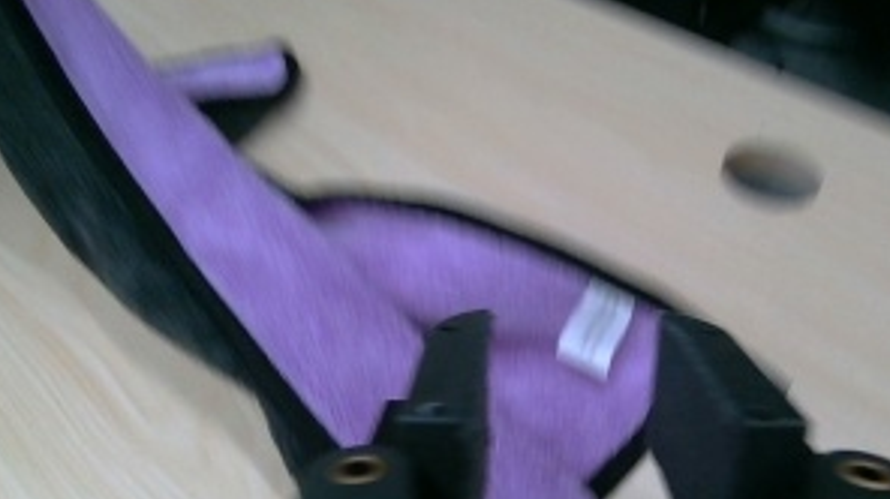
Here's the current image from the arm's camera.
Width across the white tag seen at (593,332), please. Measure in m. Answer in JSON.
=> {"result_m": 0.022}
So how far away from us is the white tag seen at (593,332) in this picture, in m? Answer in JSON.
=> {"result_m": 0.246}
